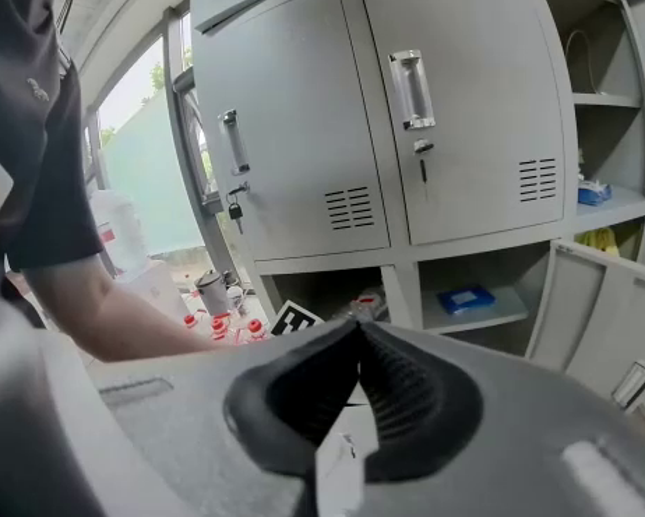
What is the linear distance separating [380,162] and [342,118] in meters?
0.083

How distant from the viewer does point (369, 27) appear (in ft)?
0.577

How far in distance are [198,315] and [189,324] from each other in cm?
13.3

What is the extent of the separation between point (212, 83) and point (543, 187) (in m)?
0.571

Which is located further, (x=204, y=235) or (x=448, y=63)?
(x=204, y=235)

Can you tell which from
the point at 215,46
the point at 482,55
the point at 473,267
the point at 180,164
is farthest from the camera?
the point at 180,164

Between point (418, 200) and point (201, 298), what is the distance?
1460 mm

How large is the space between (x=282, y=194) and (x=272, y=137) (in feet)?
0.304

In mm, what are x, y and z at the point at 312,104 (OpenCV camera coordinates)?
(-21, -218, 253)

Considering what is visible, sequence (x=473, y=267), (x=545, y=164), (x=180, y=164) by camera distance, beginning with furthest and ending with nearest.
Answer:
(x=180, y=164) → (x=473, y=267) → (x=545, y=164)

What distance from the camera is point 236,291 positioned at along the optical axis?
54.16 inches

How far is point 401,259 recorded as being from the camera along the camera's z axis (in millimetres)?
322

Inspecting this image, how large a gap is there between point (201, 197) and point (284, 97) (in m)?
1.300

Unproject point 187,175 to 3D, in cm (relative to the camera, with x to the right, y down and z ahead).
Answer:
(-90.4, -50.6, 122.9)

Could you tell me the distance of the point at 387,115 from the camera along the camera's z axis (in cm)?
23.0

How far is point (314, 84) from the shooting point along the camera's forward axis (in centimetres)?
23.8

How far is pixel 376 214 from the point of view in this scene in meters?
0.301

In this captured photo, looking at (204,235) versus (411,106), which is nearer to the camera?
(411,106)

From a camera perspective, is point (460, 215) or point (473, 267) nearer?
point (460, 215)

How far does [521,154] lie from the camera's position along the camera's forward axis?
18.9cm

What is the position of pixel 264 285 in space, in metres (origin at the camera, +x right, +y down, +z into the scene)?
(-0.120, 0.058, 0.444)

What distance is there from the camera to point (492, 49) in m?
0.136

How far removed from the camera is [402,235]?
303 millimetres
